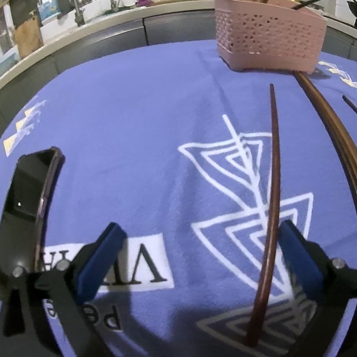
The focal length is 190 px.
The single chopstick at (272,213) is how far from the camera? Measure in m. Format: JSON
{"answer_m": 0.109}
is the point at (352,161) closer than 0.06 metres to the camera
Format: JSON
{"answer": false}
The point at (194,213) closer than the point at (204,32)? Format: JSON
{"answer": true}
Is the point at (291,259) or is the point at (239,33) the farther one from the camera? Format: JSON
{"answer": "point at (239,33)"}
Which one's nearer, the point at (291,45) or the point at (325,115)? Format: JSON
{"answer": "point at (325,115)"}
